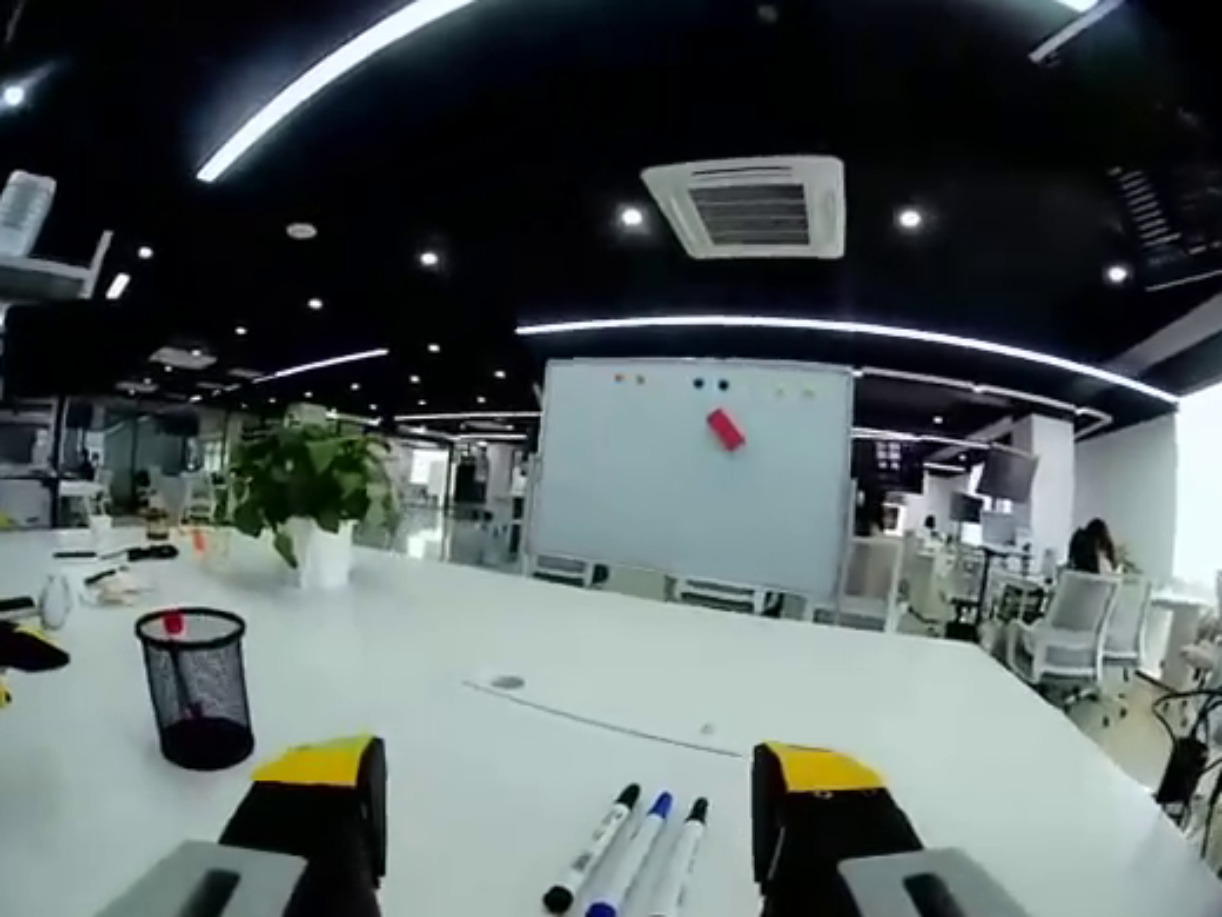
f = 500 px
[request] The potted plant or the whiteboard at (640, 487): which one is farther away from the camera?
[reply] the whiteboard
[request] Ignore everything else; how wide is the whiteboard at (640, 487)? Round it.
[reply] about 23 inches
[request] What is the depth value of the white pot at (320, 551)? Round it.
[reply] about 33 inches
